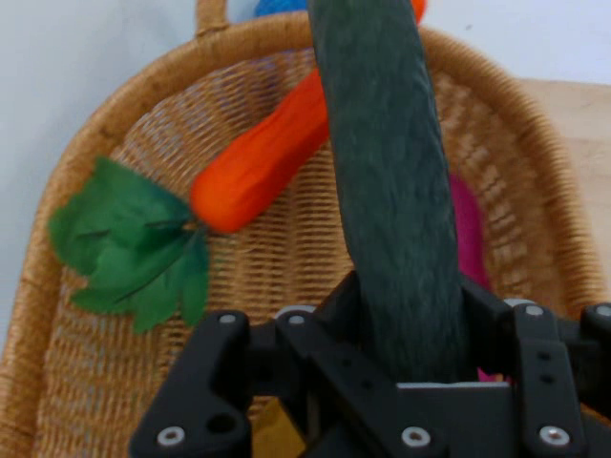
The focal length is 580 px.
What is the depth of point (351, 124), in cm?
16.5
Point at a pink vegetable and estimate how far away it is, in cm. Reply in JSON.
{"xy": [469, 235], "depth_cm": 29.8}
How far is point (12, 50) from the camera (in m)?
0.324
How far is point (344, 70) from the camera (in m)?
0.165
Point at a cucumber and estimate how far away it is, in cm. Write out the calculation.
Pixel: (382, 172)
Edges: (338, 197), (448, 180)
Size in pixels = √((448 − 338)² + (197 − 180)²) = 111 px
Physical size ≈ 3.2 cm
Distance = focal length × physical size / size in pixels = 580 × 3.2 / 111 = 16.7 cm
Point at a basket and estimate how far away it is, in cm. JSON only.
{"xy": [96, 143], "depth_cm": 32.8}
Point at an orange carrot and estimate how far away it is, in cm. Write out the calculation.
Pixel: (267, 157)
Edges: (247, 132), (292, 178)
Size in pixels = √((292 − 247)² + (178 − 132)²) = 64 px
Physical size ≈ 3.7 cm
Distance = focal length × physical size / size in pixels = 580 × 3.7 / 64 = 33.5 cm
